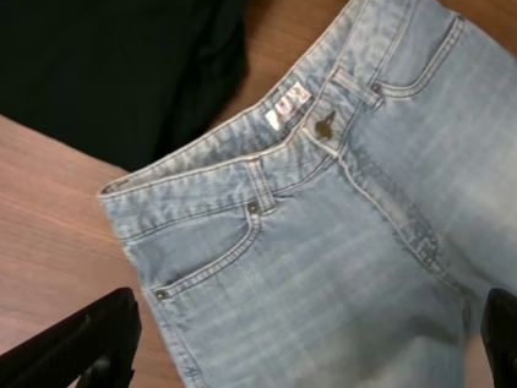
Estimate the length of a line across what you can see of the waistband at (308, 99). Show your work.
Actual span ≈ 27.3 cm
Opposite edges: (145, 233), (407, 19)
Span in the image = √((407 - 145)² + (233 - 19)²) = 338 px
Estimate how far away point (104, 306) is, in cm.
8.2
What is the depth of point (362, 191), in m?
0.341
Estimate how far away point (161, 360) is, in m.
0.337
